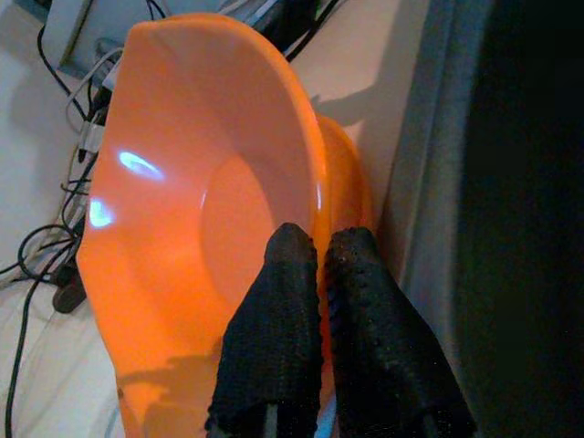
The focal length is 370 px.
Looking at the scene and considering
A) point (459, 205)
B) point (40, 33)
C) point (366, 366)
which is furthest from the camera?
point (40, 33)

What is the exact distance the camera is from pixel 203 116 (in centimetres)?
20.2

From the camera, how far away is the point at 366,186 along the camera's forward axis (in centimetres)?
18.9

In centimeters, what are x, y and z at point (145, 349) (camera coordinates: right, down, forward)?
(-8.2, 7.6, 20.3)

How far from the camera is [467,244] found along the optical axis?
0.496ft

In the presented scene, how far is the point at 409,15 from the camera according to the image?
26.5cm

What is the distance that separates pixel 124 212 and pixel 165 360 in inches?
3.76

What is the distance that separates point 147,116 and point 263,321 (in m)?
0.187

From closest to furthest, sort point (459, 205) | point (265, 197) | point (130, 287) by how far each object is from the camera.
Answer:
point (459, 205), point (265, 197), point (130, 287)

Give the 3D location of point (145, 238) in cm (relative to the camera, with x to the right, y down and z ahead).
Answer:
(-9.3, 1.6, 23.1)

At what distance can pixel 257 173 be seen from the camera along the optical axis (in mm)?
191

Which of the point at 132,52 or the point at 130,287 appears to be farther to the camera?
the point at 130,287

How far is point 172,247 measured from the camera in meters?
0.229

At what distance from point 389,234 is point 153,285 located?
0.146 m

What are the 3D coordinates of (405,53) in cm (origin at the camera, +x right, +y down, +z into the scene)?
(7.6, -10.7, 24.3)

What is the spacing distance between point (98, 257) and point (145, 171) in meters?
0.061

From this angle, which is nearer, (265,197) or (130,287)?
(265,197)

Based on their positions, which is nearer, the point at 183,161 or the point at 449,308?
the point at 449,308

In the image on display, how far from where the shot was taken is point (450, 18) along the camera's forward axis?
222mm

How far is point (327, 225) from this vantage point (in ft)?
0.323

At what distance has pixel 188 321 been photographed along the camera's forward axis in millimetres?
211

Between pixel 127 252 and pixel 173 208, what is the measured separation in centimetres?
4.0
